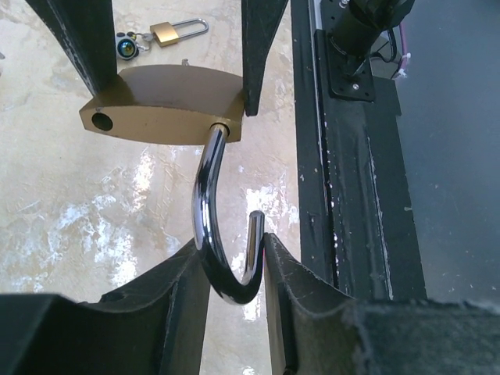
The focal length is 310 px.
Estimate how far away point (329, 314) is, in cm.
3.8
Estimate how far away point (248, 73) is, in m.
0.126
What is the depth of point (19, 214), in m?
0.285
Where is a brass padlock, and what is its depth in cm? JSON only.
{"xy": [166, 105], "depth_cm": 12.3}
